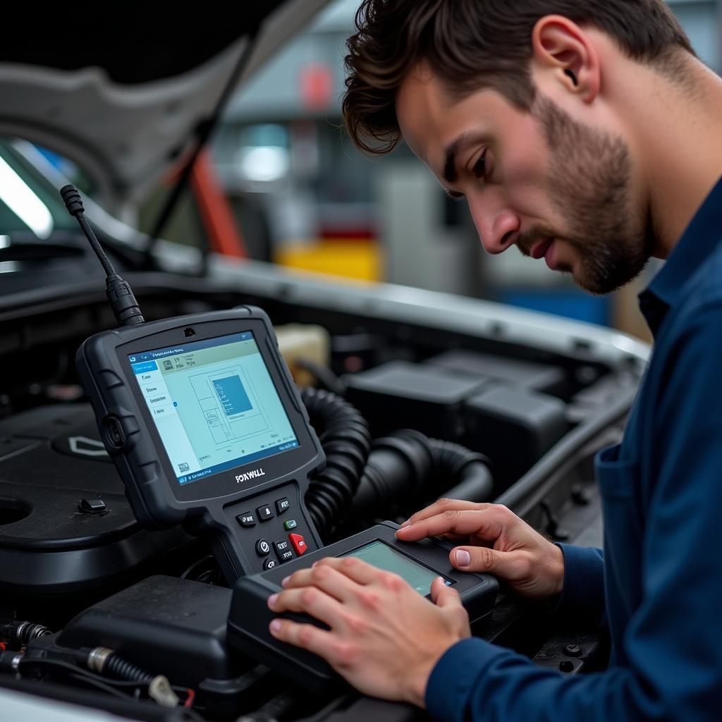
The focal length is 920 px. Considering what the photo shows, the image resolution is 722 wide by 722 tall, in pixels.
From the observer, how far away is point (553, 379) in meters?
2.36

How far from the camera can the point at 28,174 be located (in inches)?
101

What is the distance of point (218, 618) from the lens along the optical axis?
1.01 metres

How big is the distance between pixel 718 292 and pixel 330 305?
1887 mm

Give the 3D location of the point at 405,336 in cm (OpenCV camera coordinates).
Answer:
(12, -7, 259)

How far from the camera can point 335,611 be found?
93 centimetres

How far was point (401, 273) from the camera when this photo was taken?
7.20 meters

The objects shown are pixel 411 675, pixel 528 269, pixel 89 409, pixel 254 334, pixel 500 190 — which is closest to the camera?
pixel 411 675

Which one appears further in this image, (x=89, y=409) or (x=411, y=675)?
(x=89, y=409)

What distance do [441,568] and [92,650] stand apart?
1.35 feet

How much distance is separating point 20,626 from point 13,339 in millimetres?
801

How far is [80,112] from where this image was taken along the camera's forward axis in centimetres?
235

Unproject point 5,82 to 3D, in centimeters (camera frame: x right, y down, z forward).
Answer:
(-81, -63, 210)

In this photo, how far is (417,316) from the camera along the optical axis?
8.57 ft

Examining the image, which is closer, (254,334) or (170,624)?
(170,624)

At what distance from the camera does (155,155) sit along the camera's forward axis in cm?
265

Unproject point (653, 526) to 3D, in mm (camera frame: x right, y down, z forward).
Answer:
(265, 150, 832)

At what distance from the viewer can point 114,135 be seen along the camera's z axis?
250 centimetres

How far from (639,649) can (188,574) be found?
641mm

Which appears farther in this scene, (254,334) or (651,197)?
(254,334)

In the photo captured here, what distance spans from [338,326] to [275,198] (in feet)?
25.3

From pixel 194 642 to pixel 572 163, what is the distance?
2.16ft

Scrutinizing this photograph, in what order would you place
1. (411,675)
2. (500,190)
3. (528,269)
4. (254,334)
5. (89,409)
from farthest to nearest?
(528,269) → (89,409) → (254,334) → (500,190) → (411,675)
